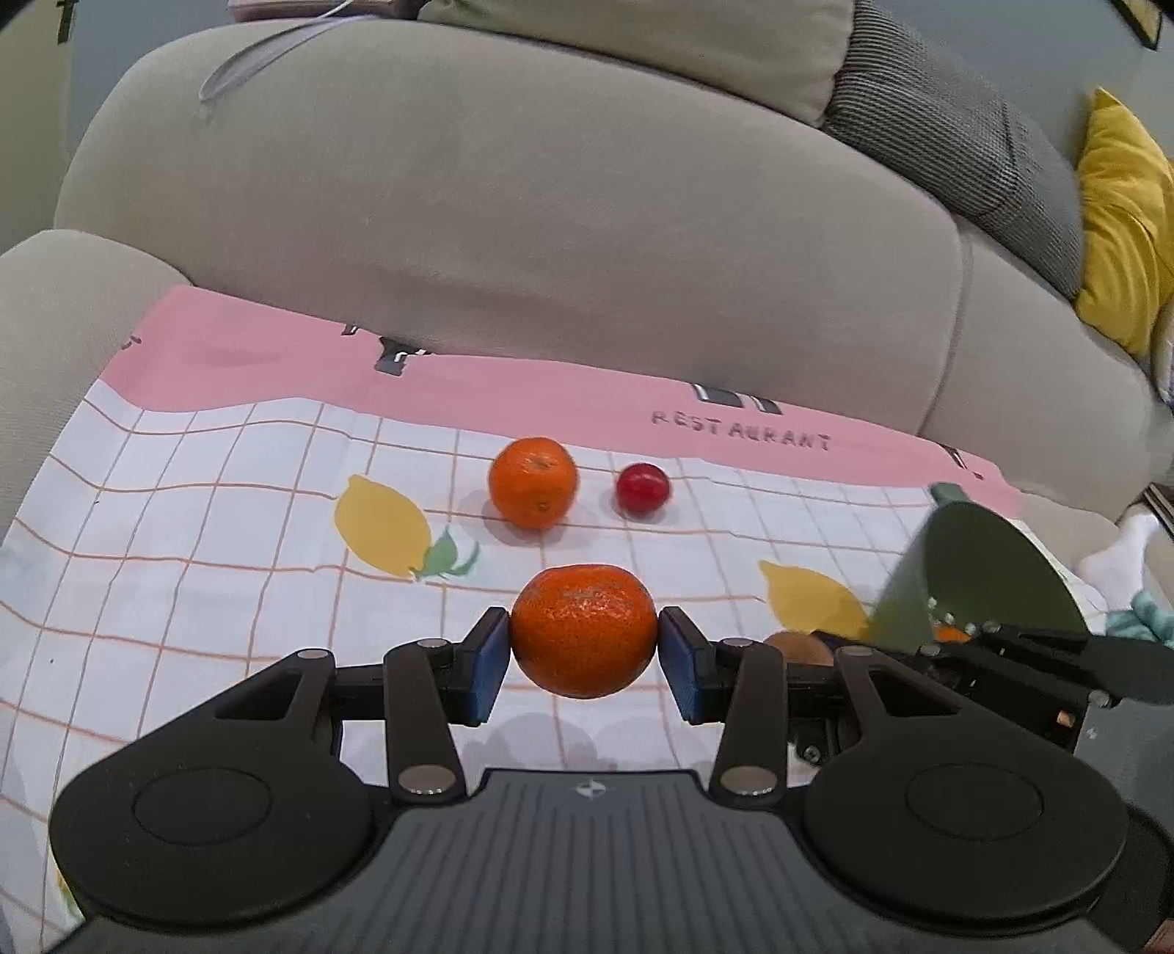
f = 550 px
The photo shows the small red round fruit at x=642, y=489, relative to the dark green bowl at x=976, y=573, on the left.
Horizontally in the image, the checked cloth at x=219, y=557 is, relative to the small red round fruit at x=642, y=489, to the left.
